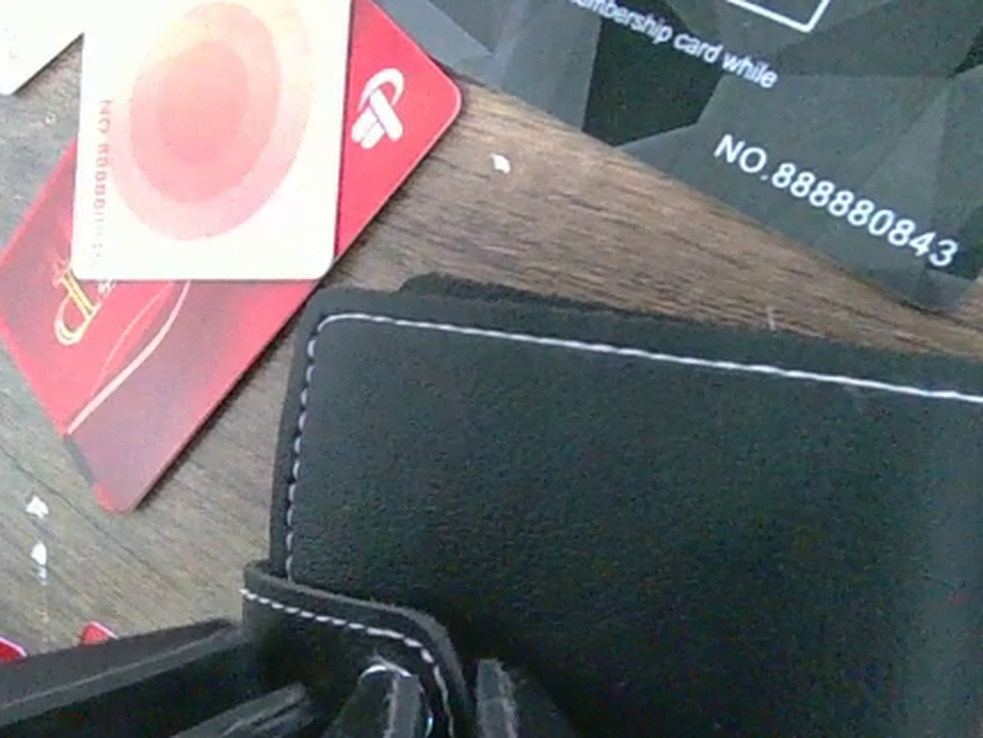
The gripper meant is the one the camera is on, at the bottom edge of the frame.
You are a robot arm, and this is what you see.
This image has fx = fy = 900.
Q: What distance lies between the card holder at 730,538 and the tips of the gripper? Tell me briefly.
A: 0.035 metres.
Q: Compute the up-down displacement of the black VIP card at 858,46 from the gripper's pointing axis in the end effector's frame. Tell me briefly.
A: That's 0.066 metres up, gripper frame.
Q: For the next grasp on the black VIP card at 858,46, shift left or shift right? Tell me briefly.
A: The black VIP card at 858,46? right.
